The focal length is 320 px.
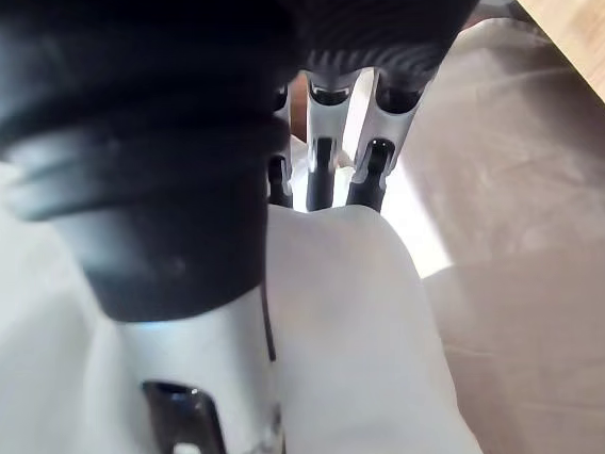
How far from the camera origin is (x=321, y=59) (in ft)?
0.244

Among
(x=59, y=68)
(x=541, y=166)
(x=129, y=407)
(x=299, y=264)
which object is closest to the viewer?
(x=59, y=68)

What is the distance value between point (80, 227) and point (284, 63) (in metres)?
0.047

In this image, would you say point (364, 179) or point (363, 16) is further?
point (364, 179)

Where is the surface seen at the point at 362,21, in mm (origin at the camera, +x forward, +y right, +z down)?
(67, 12, -40)

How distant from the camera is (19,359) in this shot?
93 mm

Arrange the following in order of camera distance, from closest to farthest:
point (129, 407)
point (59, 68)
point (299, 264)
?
point (59, 68), point (129, 407), point (299, 264)

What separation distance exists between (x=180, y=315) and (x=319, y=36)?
6.2 centimetres

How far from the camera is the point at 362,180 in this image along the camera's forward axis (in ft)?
0.430

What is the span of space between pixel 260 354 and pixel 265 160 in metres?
0.042

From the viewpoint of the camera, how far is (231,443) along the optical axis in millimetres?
64

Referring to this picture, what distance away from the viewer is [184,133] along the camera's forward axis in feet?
0.172

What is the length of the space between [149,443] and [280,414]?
3.0 cm

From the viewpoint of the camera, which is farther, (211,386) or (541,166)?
(541,166)

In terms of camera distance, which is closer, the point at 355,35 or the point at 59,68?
the point at 59,68

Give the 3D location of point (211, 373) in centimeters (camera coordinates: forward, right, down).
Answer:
(6.2, -1.8, 3.0)

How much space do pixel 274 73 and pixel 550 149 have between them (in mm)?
447

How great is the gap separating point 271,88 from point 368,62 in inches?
1.19

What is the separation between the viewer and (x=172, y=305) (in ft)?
0.192

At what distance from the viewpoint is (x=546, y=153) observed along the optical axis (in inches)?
15.48

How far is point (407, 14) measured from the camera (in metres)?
0.067

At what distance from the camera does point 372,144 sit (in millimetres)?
126

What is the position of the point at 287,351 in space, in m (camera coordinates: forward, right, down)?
(0.087, -0.004, 0.035)
